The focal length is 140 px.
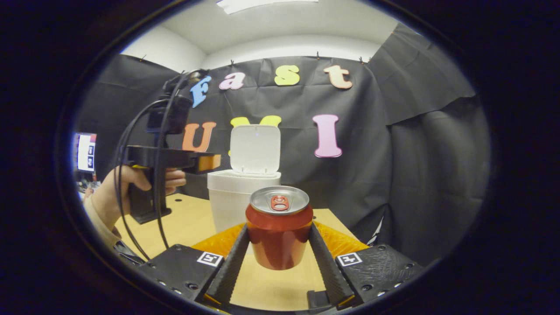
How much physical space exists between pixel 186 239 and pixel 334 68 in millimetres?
1438

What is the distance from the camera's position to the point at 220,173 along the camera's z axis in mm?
422

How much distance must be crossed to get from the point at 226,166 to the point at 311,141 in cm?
56.6

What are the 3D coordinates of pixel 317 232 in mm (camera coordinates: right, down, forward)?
(32, 71, 109)

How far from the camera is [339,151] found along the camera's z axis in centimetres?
75.4

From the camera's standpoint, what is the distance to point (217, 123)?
90.2cm

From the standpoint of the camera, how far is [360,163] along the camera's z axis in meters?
0.759

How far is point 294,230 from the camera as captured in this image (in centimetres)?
10.0

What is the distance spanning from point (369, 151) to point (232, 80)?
3.931 feet

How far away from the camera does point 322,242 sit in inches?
3.50

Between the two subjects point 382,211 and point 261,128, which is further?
point 382,211

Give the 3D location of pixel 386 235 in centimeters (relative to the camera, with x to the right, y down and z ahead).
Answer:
(69.1, 54.7, 59.0)

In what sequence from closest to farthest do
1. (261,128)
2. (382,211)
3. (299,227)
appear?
(299,227)
(261,128)
(382,211)

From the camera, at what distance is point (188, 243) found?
1.079 ft

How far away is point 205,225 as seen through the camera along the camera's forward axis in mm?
505

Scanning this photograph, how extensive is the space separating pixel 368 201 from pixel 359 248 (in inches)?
32.91

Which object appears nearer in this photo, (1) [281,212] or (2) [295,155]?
(1) [281,212]

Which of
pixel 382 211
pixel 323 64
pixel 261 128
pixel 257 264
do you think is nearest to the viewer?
pixel 257 264

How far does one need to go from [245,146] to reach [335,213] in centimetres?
70.4

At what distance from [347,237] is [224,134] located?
0.962 m

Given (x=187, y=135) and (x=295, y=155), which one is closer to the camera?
(x=295, y=155)

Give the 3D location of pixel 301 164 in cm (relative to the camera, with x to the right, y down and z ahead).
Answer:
(11.4, 1.2, 81.2)

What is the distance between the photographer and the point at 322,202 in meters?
0.819
